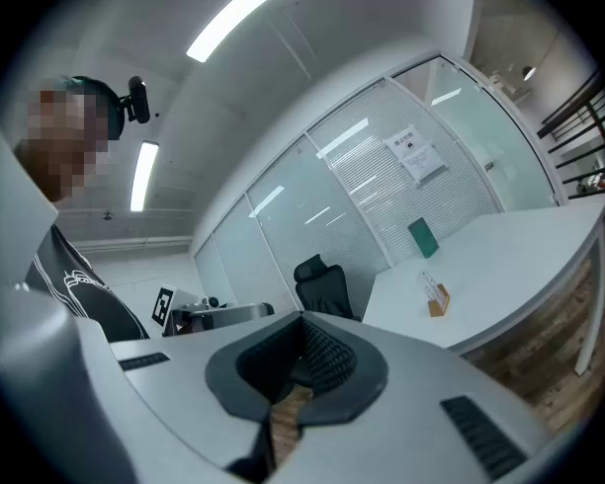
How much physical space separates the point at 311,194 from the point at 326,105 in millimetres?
1077

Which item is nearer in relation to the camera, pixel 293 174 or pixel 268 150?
pixel 293 174

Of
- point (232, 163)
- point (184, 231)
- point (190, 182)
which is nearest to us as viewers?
point (232, 163)

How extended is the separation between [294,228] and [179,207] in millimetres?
3037

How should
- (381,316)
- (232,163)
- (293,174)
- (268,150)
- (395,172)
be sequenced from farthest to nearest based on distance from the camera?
(232,163), (268,150), (293,174), (395,172), (381,316)

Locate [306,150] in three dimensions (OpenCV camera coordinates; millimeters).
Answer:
(45, -998, 1475)

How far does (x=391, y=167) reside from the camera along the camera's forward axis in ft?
3.58

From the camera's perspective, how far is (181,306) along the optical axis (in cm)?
16.9

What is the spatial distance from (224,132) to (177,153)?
2.963 feet

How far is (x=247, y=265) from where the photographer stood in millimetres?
2032

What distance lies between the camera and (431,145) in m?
0.89

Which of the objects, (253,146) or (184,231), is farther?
(184,231)

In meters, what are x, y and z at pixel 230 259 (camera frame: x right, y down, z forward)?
(-1.131, 0.274, 2.225)

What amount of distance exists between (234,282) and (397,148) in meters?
2.67

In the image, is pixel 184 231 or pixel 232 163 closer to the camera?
pixel 232 163

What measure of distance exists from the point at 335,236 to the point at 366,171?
67.0cm

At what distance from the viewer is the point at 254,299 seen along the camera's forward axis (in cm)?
202.5

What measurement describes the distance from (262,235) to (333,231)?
91.7cm

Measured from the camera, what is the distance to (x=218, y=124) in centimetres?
188.2

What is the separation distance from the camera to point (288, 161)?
5.247 ft

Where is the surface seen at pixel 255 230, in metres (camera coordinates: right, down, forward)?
(-0.617, -0.149, 1.909)

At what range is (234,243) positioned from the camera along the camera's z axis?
2.15m

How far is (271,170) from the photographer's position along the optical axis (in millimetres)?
1728
